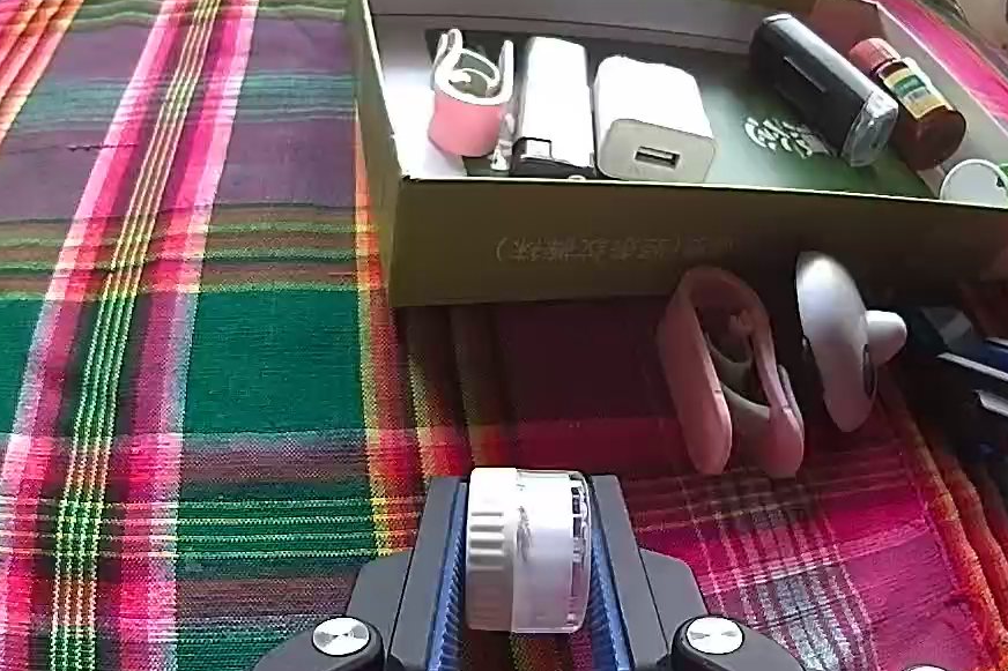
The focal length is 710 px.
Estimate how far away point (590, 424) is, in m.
0.148
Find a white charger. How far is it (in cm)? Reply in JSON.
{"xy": [649, 106], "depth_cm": 19.2}
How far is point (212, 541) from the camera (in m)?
0.115
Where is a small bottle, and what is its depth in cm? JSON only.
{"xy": [925, 133], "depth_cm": 23.7}
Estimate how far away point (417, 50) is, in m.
0.228
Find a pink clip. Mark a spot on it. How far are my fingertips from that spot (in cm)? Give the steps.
Where the fingertips would meet: at (514, 502), depth ≈ 13.1 cm
Pink clip: at (706, 372), depth ≈ 14.1 cm
Forward = object depth - fingertip depth = 14.1 - 13.1 = 1.0 cm
Right of the fingertips ≈ 3.9 cm
Down from the fingertips ≈ -2.3 cm
Total distance = sqrt(forward^2 + right^2 + down^2) = sqrt(1.0^2 + 3.9^2 + (-2.3)^2) = 4.6 cm
